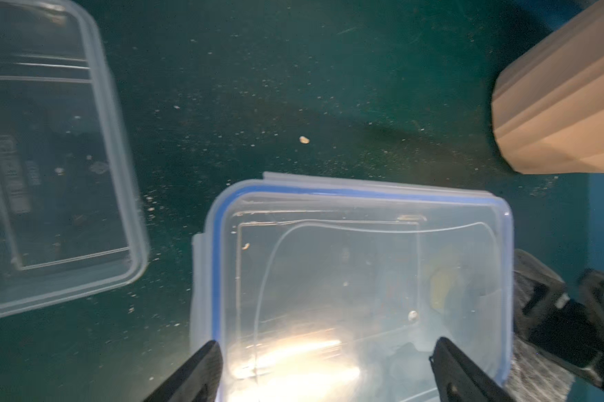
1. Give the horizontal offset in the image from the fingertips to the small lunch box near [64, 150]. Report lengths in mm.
163mm left.
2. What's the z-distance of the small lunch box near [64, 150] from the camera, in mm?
Approx. 144mm.
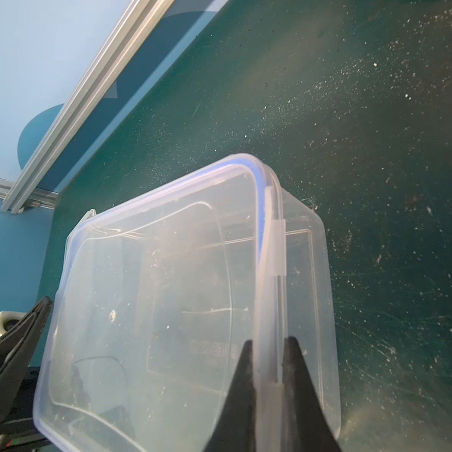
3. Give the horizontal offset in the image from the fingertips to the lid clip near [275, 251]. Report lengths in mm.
5mm right.
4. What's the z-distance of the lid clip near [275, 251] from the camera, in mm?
Approx. 100mm.
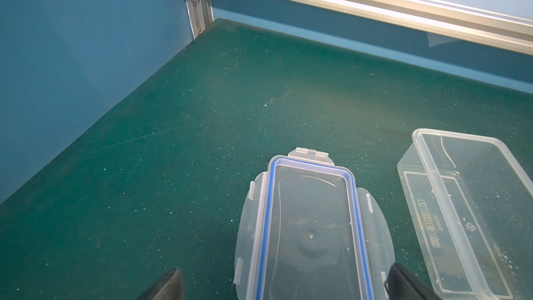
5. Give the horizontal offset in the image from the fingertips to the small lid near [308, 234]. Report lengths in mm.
20mm right.
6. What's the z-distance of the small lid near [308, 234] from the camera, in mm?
Approx. 168mm.
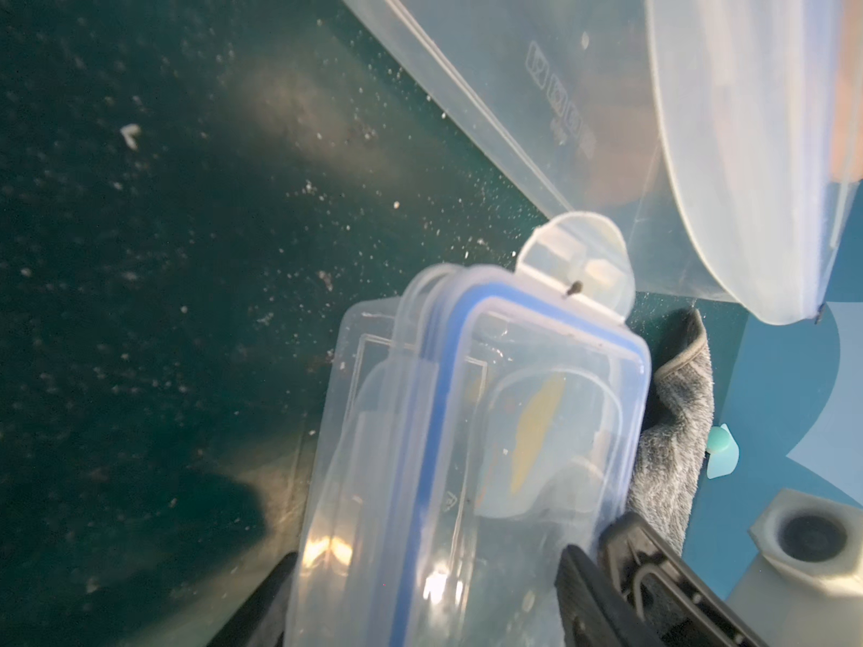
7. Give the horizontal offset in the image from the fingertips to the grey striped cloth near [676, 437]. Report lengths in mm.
180mm right.
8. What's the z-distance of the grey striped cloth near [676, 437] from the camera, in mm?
Approx. 266mm.
